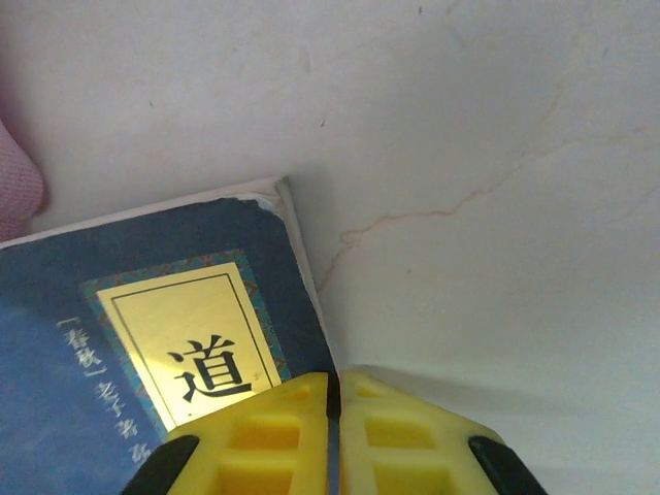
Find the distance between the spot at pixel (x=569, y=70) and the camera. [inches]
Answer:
2.5in
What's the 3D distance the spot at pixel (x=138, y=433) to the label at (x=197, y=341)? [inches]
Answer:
1.2in
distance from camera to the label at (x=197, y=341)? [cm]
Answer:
8.6cm
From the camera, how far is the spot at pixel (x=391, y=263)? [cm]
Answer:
8.4cm
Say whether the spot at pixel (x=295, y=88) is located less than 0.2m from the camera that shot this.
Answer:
Yep
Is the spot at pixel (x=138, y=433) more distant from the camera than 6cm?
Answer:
Yep
